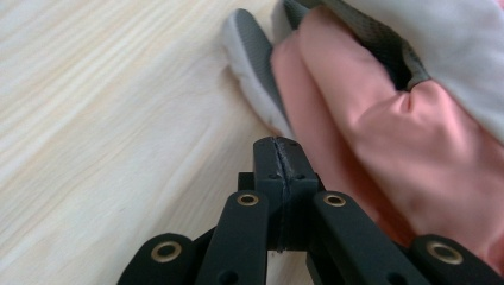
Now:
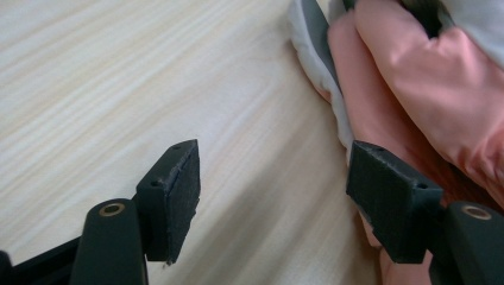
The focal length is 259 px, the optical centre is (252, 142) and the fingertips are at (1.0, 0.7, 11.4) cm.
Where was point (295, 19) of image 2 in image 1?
[231, 44]
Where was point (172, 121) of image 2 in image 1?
[87, 194]
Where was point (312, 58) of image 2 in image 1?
[256, 93]
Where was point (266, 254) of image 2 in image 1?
out of view
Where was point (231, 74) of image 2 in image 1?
[160, 117]
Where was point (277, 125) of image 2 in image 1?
[224, 176]
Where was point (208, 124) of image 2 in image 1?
[136, 190]
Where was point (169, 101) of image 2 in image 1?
[80, 167]
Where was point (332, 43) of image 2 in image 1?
[277, 75]
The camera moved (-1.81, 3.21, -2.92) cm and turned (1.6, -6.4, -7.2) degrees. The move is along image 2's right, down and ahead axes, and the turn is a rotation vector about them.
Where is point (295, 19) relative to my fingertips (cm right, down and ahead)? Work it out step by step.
Same point in image 1: (231, 44)
Lens distortion: small
Without the rotation = (231, 44) rotated by (-1.6, 6.4, 7.2) degrees = (272, 52)
Parallax in y = 52 − 19 = 33 px
Pixels from centre = 52 − 142 = -90 px
Depth = (focal length × move down − pixels from centre × move ahead) ÷ parallax = (259 × 3.21 − (-90) × (-2.92)) ÷ 33 = (831.39 − 262.8) ÷ 33 = 568.59 ÷ 33 = 17.2 cm
Right of the camera = (x − centre x) × depth ÷ focal length = (295 − 252) × 17.2 ÷ 259 = 2.9 cm
Down from the camera = (y − centre y) × depth ÷ focal length = (19 − 142) × 17.2 ÷ 259 = -8.2 cm
Offset = (right, down, depth) − fingertips = (2.9, -8.2, 17.2) − (1.0, 0.7, 11.4) = (1.9, -8.9, 5.8) cm
Is that point where the fingertips would close? no
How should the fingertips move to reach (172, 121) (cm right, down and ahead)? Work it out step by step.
Same point in image 1: (87, 194)
Lens distortion: small
Without the rotation = (87, 194) rotated by (-1.6, 6.4, 7.2) degrees = (119, 180)
Parallax in y = 180 − 121 = 59 px
Pixels from centre = 180 − 142 = 38 px
Depth = (focal length × move down − pixels from centre × move ahead) ÷ parallax = (259 × 3.21 − 38 × (-2.92)) ÷ 59 = (831.39 − (-110.96)) ÷ 59 = 942.35 ÷ 59 = 16.0 cm
Right of the camera = (x − centre x) × depth ÷ focal length = (172 − 252) × 16.0 ÷ 259 = -4.9 cm
Down from the camera = (y − centre y) × depth ÷ focal length = (121 − 142) × 16.0 ÷ 259 = -1.3 cm
Offset = (right, down, depth) − fingertips = (-4.9, -1.3, 16.0) − (1.0, 0.7, 11.4) = (-5.9, -2.0, 4.6) cm
Is that point where the fingertips would close? no
